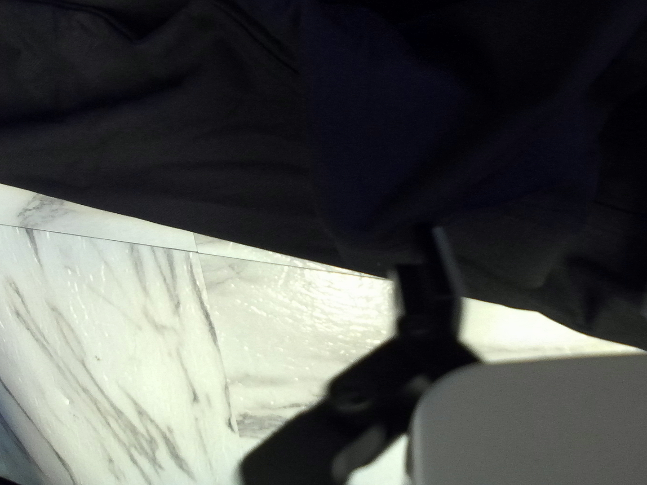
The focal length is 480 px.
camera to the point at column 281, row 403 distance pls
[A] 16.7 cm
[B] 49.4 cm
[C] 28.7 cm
C
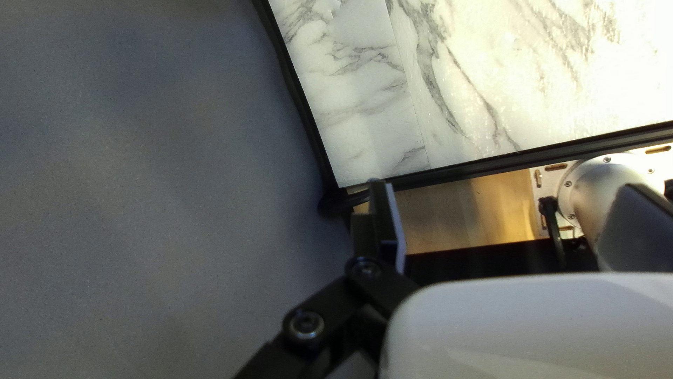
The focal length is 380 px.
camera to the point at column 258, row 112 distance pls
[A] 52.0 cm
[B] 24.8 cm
A
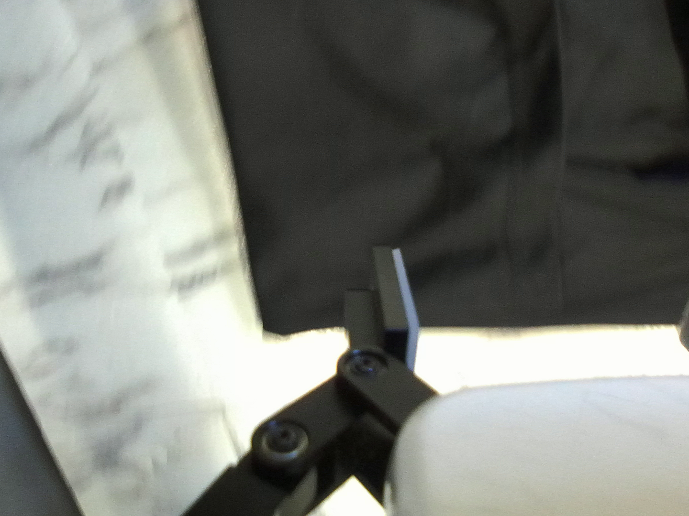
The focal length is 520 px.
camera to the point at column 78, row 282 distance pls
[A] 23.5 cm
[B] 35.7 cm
B
